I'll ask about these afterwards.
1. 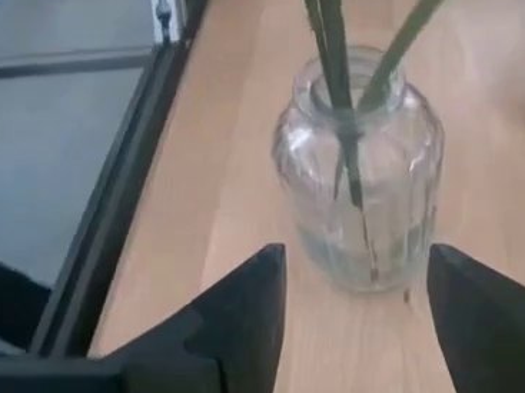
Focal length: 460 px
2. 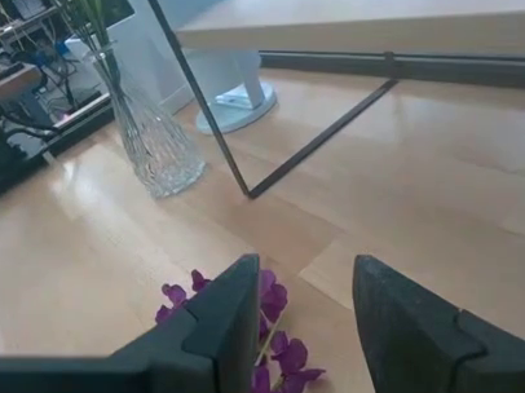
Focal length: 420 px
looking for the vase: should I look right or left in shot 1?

Right

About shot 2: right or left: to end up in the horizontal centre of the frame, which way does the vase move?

Right

